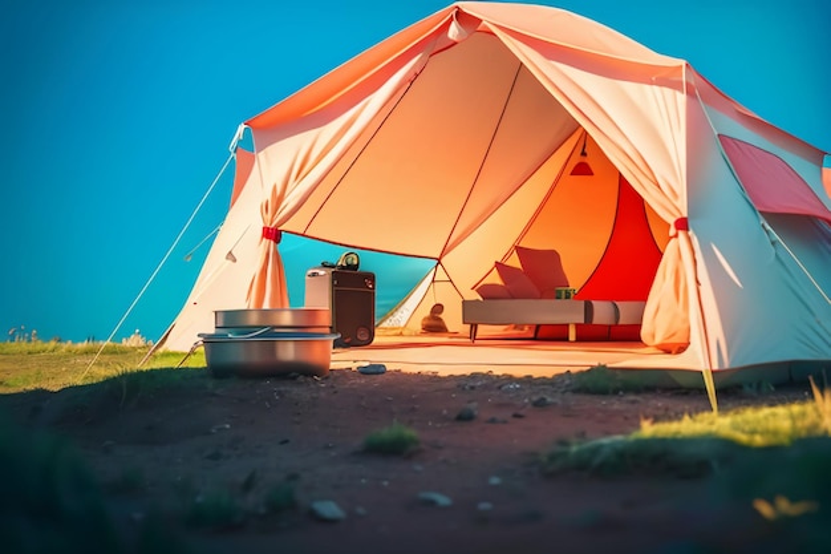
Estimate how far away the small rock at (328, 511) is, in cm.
236.3
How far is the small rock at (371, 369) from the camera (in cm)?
606.6
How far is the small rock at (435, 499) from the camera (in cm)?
247.5
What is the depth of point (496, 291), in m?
8.766
